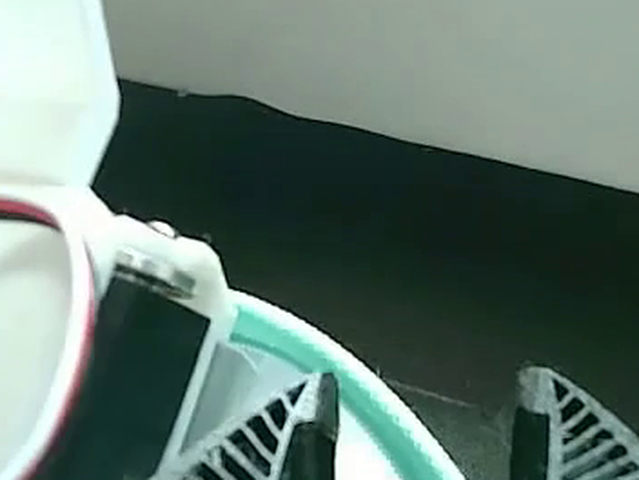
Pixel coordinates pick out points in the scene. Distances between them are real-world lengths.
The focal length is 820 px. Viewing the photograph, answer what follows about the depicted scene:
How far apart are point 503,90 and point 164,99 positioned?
0.24 metres

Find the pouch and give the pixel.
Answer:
[412,462]

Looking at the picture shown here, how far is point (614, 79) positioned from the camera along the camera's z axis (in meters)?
0.41

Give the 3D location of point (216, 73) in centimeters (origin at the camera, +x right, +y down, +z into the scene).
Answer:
(-6.3, -10.3, 52.2)

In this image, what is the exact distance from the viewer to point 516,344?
1.315 ft

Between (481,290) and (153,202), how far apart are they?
7.86 inches

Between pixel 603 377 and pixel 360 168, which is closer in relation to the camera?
pixel 603 377

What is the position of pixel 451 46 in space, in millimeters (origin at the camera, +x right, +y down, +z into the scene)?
(69, -101, 431)

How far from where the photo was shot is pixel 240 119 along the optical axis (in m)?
0.54

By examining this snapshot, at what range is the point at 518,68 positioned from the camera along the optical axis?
424mm

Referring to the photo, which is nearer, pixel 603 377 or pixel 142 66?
pixel 603 377

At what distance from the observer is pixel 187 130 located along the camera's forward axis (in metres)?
0.54

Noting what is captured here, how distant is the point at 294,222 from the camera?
1.548 ft

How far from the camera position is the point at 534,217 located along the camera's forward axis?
45.9 cm

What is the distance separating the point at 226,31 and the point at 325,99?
0.07 meters

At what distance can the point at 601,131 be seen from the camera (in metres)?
0.43

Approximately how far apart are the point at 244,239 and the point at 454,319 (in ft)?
0.42
